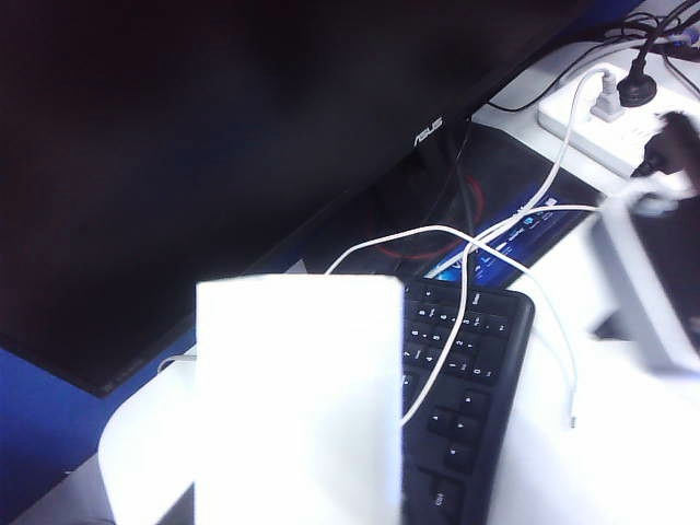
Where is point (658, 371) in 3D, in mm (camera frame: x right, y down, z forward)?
(110, 39, 183)

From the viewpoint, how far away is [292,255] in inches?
20.90

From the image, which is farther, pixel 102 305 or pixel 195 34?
pixel 102 305

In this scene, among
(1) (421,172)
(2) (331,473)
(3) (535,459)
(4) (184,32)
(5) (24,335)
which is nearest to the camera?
(2) (331,473)

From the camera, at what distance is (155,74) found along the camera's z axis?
0.819 ft

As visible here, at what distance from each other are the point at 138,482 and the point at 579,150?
519mm

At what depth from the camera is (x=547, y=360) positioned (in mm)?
388

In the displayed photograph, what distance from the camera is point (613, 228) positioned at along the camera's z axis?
17.5cm

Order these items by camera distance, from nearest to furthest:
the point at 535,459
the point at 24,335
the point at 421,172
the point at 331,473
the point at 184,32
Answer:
the point at 331,473
the point at 184,32
the point at 24,335
the point at 535,459
the point at 421,172

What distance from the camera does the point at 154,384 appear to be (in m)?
0.51

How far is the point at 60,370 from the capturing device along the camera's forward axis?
316mm

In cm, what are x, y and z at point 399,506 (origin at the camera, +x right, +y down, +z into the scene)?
(0.7, 4.2, 8.5)

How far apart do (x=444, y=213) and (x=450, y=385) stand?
0.18m

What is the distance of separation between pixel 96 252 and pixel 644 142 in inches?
17.54

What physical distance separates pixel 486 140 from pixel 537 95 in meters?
0.09

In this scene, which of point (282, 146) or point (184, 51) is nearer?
point (184, 51)

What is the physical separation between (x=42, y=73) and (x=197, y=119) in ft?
0.25

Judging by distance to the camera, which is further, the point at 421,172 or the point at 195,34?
the point at 421,172

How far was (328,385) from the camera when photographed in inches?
3.22

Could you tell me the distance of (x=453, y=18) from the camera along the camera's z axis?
340 mm

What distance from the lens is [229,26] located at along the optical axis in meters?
0.26

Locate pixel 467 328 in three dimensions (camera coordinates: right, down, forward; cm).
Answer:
(8.3, 5.0, 38.4)

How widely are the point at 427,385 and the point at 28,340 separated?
25.8 centimetres
